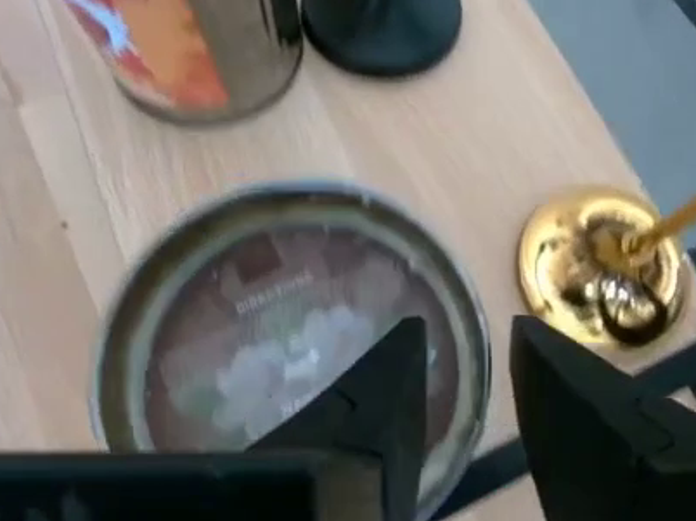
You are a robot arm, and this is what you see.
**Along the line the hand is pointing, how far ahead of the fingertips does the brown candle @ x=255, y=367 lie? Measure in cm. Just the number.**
6.6

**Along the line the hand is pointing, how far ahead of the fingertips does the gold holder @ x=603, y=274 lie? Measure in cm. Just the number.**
8.5

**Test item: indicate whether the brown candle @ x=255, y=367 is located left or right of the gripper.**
left

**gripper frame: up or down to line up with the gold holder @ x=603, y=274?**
down

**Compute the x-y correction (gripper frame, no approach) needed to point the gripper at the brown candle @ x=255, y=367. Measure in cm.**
6.4 to the left, 5.2 down

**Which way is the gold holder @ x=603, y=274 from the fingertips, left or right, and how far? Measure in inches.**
2.3 to the right

